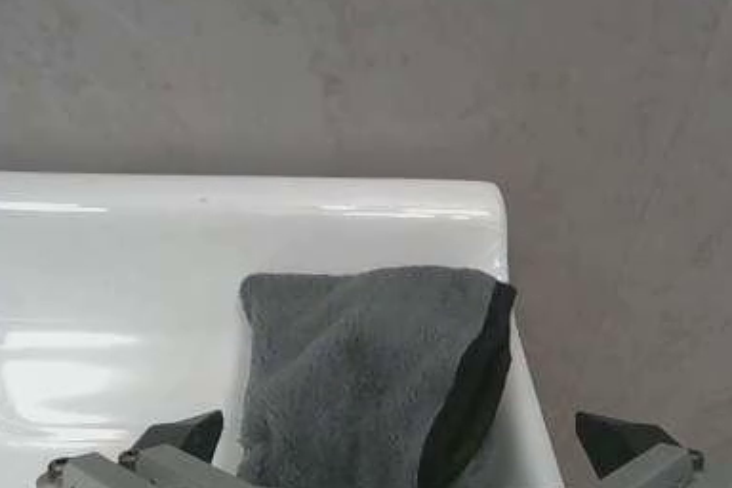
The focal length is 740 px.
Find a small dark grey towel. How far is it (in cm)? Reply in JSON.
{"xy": [380, 368], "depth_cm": 23.4}
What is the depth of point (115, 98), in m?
0.28
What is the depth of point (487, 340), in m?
0.24
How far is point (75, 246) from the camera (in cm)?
28.4
